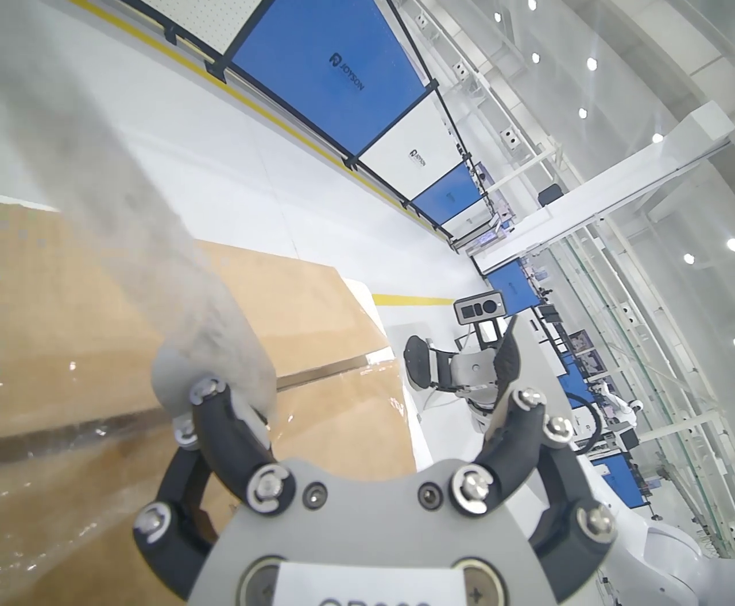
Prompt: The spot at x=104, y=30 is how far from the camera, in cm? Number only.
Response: 110.7

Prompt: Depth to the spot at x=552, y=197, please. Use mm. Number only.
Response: 4989

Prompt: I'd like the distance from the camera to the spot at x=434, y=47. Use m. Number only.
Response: 4.474

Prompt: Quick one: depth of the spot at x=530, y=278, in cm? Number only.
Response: 573.0

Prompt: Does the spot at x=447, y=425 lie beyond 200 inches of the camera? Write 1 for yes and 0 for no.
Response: 0

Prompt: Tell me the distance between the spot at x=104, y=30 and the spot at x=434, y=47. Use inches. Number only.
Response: 201.5

